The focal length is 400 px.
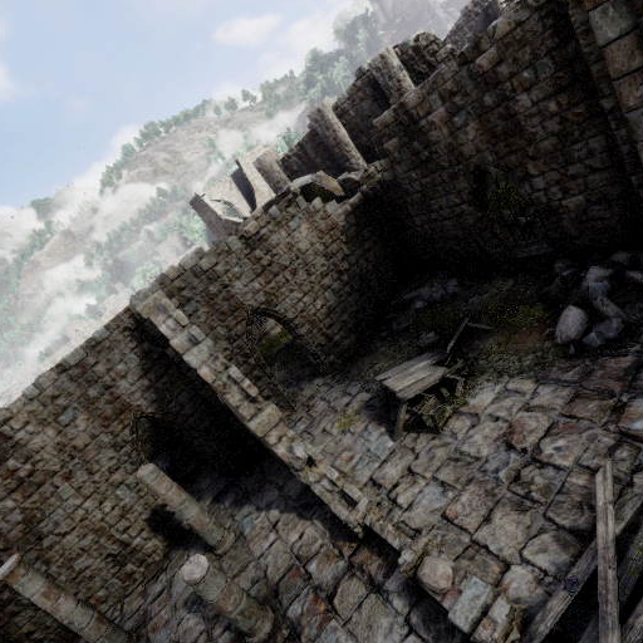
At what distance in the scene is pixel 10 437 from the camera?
1159cm

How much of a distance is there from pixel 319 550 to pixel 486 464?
4303mm

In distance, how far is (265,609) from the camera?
8437mm

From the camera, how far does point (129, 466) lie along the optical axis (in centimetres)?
1294

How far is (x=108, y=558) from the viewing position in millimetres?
12666

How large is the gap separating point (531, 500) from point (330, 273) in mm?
10802

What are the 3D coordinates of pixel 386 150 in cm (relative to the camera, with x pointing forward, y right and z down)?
(1413, 223, -593)

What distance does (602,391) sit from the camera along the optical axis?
812 centimetres

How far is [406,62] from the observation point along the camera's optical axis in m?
20.7

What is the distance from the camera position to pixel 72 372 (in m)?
12.3

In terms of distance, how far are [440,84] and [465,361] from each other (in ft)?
25.0

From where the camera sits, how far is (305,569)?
354 inches

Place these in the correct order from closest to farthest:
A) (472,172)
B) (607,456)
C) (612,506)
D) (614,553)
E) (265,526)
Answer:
1. (614,553)
2. (612,506)
3. (607,456)
4. (265,526)
5. (472,172)

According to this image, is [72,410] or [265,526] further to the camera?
[72,410]

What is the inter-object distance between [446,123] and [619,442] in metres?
9.22

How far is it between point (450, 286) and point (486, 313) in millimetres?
2204

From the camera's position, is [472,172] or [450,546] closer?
[450,546]

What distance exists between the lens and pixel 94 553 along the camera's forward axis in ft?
41.0

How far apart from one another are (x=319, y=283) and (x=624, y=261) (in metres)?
9.54

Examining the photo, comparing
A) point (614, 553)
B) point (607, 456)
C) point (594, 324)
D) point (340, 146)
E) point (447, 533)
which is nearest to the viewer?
point (614, 553)

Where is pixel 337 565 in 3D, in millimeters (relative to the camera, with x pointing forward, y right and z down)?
(8561, 335, 5292)

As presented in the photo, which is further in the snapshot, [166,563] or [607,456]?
[166,563]

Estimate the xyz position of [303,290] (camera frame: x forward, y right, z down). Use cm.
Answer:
(1554, -71, -118)
